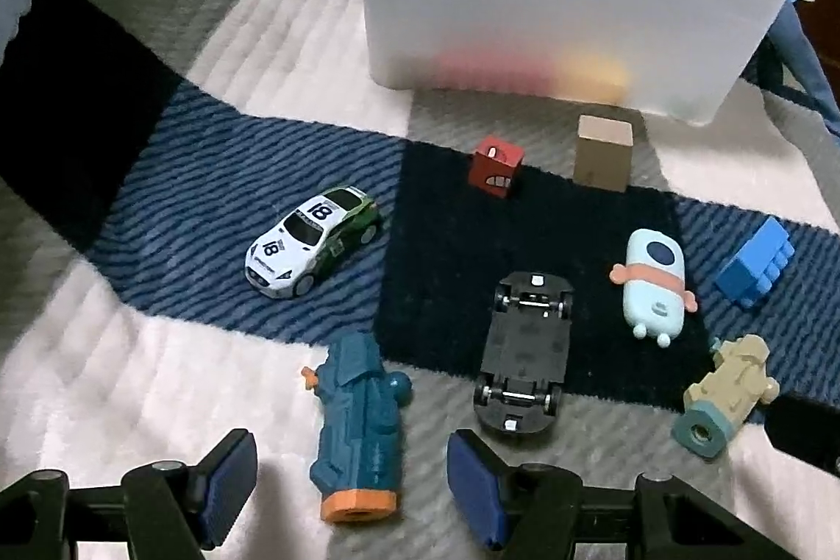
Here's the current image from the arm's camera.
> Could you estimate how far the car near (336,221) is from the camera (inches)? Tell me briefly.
The camera is separated from the car near (336,221) by 8.6in.
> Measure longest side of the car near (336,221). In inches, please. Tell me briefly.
The length of the car near (336,221) is about 2.5in.
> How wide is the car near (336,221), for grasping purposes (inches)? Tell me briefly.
The car near (336,221) is approximately 1.1in in width.
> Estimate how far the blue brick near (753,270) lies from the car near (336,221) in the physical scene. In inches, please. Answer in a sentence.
The direct distance between the car near (336,221) and the blue brick near (753,270) works out to 7.4in.
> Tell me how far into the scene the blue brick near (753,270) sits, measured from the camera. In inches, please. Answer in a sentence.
From where the picture was taken, the blue brick near (753,270) is about 7.7in away.
